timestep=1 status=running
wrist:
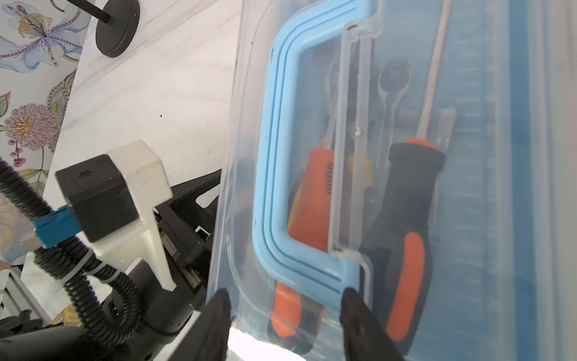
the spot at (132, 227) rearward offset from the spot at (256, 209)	20 mm
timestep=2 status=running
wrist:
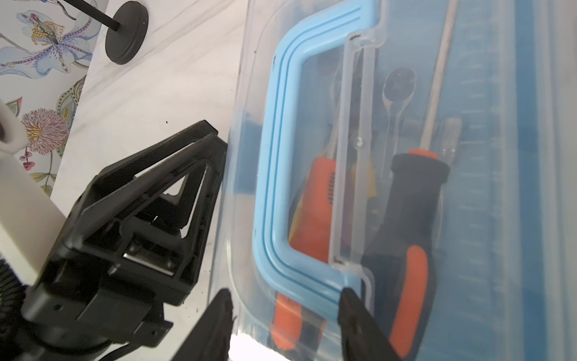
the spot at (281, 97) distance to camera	129 mm
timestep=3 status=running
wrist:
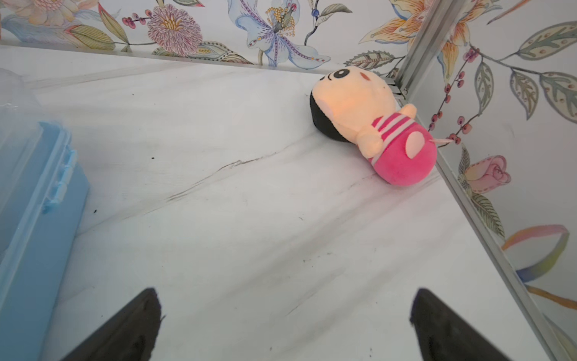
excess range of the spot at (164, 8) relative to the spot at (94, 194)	137 mm
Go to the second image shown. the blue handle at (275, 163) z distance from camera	133 mm
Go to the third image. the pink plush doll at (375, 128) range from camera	314 mm
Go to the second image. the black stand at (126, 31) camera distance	436 mm
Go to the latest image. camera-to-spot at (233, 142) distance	342 mm
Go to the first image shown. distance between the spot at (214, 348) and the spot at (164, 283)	119 mm
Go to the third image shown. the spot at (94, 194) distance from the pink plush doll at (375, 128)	321 mm
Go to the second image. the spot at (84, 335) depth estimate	142 mm
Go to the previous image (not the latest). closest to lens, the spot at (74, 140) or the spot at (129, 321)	the spot at (129, 321)
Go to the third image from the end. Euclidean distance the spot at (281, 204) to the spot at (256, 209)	12 mm
